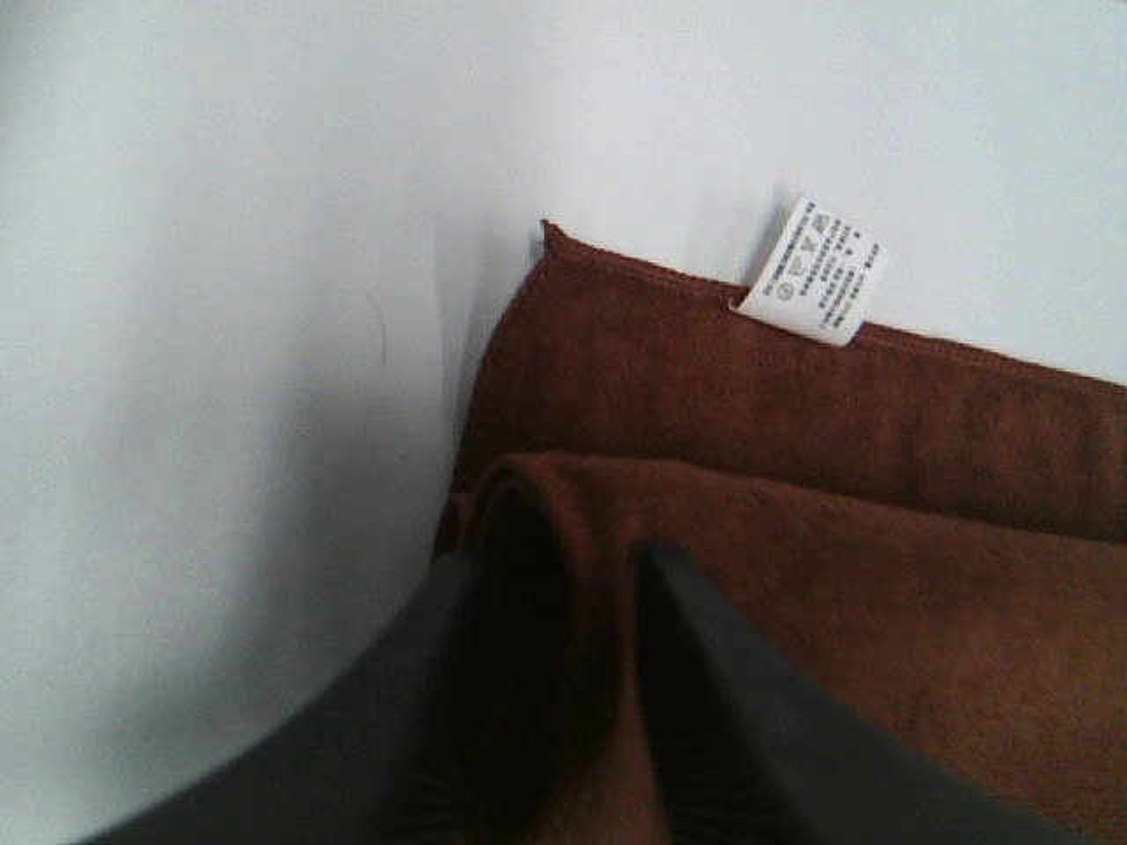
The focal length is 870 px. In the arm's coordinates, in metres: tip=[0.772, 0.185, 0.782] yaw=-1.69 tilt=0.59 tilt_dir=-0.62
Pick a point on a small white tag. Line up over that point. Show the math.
Small white tag: pixel (812, 291)
Spot straight below the gripper: (559, 612)
Offset right in the picture ≈ 0.075 m
Offset up in the picture ≈ 0.063 m
Picture right, in the arm's axes = (cos(yaw), sin(yaw)) = (cos(-1.69), sin(-1.69)) = (-0.119, -0.993)
Picture up, in the arm's axes = (-sin(yaw), cos(yaw)) = (0.993, -0.119)
Move = offset right × picture right + offset up × picture up = 0.075 × (-0.119, -0.993) + 0.063 × (0.993, -0.119) = (0.054, -0.082) m
Goal = tip + move = (0.772, 0.185) + (0.054, -0.082) = (0.826, 0.103) m
Distance to move = √(0.054² + (-0.082)²) = 0.098 m
Lined up before moving (within 0.02 m)? 0.098 ≥ 0.02, so no
